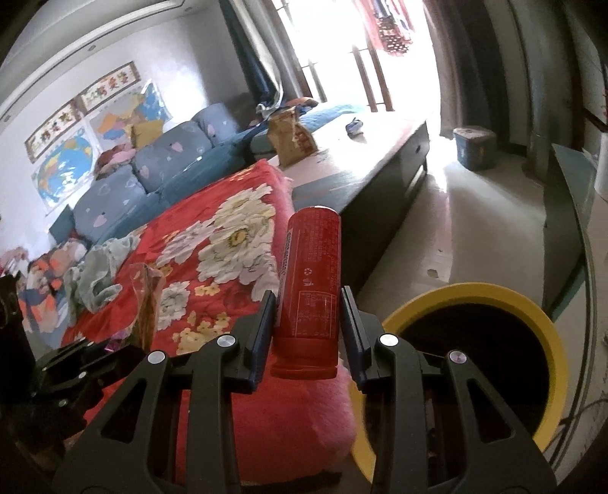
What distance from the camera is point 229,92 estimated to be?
9.156 ft

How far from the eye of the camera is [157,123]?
2.266m

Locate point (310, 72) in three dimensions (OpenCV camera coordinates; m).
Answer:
(0.066, -1.954, 2.190)

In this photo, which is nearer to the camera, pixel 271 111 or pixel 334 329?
pixel 334 329

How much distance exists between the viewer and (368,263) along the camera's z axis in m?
0.901

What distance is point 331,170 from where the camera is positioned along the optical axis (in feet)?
2.828

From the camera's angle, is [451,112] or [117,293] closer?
[117,293]

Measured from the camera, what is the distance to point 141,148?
2.179 m

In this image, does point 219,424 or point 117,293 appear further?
point 117,293

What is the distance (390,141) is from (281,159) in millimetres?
506

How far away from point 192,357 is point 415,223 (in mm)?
1192

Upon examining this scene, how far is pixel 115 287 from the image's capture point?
1.455 feet

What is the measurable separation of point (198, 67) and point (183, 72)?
0.782 ft

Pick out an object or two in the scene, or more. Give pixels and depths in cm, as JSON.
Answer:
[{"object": "red can", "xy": [309, 293], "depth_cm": 10.7}, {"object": "yellow-rimmed bin", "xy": [489, 301], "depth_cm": 22.0}]

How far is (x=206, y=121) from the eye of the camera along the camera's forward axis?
8.157 feet

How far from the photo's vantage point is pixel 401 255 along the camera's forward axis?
980 millimetres

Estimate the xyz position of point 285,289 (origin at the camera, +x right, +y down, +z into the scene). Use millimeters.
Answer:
(-9, 23, 113)

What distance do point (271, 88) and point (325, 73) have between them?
63.7 cm
